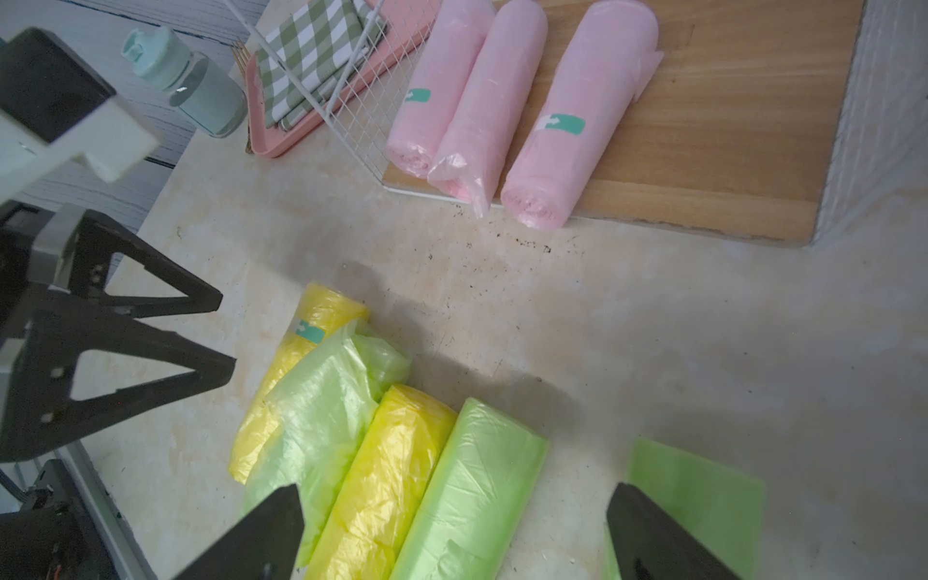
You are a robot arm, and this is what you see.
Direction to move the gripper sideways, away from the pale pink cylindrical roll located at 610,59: left.
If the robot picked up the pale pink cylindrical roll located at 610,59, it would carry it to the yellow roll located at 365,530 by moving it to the left in the frame.
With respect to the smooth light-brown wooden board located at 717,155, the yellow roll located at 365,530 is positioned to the left in the frame.
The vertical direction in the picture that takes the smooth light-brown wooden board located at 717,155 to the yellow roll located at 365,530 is down.
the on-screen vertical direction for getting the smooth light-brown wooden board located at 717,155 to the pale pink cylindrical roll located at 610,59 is up
